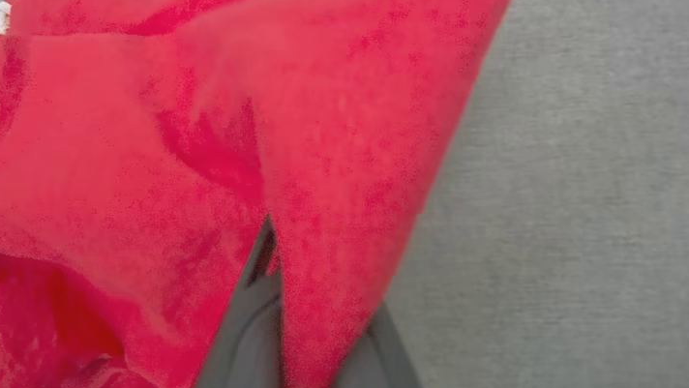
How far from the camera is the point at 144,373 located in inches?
6.66

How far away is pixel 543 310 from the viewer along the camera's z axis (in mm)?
183

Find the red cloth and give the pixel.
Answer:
(87, 192)

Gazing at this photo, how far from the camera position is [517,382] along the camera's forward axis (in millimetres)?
181

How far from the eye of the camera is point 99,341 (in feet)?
0.581

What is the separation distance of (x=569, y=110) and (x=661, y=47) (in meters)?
0.046

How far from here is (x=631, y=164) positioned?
18.9 centimetres

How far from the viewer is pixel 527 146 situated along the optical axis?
192mm

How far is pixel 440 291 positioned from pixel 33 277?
0.517 feet

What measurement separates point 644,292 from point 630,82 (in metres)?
0.081

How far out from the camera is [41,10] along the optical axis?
197 millimetres

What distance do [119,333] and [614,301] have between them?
18.5 centimetres

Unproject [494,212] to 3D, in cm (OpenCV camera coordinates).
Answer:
(5.7, 0.7, 18.8)

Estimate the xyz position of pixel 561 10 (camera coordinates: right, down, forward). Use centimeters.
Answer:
(8.9, -7.6, 20.1)

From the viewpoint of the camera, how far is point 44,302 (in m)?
0.173
